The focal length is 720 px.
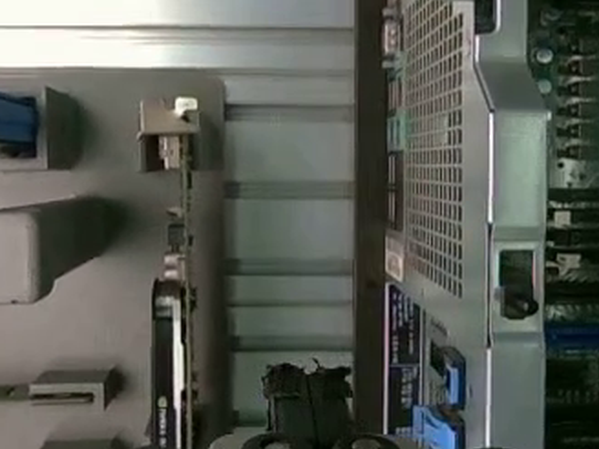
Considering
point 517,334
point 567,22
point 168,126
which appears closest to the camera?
point 517,334

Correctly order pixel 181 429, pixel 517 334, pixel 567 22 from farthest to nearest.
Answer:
1. pixel 567 22
2. pixel 181 429
3. pixel 517 334

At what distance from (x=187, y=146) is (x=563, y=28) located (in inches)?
7.81

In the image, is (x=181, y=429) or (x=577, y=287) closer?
(x=181, y=429)

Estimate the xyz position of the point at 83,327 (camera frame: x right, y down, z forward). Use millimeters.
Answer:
(-110, 52, 365)

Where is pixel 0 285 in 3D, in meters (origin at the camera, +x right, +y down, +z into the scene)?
(-0.093, 0.019, 0.221)

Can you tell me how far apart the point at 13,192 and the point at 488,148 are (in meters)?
0.248

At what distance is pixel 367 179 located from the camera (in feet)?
1.167

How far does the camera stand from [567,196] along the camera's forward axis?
358 mm

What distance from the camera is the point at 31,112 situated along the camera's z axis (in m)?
0.312

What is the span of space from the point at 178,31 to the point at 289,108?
69 mm

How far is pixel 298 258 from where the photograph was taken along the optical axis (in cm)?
37.3

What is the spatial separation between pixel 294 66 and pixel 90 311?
16.2 cm

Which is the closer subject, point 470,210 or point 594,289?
point 470,210

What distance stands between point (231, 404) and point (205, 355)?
0.101 feet

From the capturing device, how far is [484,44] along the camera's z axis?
8.54 inches

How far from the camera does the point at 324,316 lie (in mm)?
376

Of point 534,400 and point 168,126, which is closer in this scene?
point 534,400

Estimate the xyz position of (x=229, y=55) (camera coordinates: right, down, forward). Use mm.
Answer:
(-36, -86, 362)

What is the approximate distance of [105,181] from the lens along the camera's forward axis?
0.360m

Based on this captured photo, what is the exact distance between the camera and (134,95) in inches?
14.11

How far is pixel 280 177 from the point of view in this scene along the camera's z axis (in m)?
0.369

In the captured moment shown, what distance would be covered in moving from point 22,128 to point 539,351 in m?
0.222
